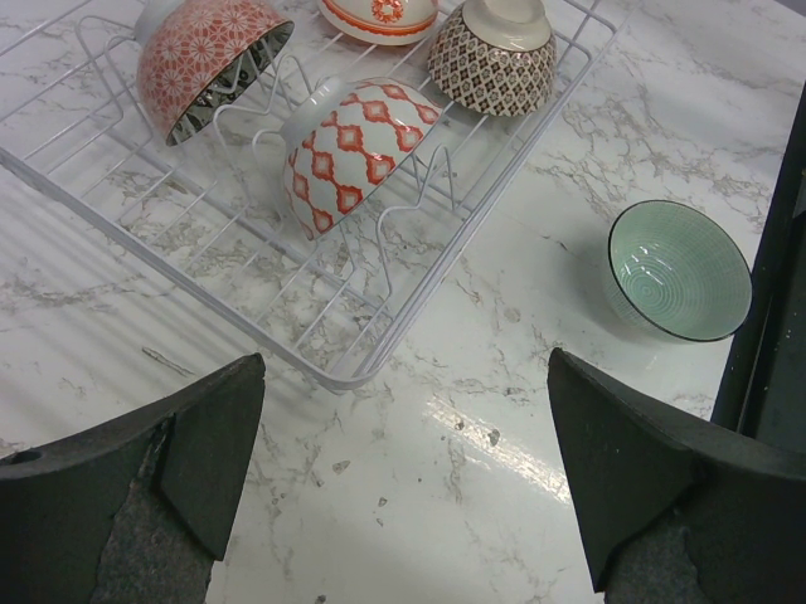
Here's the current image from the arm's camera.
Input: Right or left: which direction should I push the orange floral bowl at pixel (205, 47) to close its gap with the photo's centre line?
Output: Right
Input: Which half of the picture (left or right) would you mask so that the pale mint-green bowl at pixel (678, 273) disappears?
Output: Right
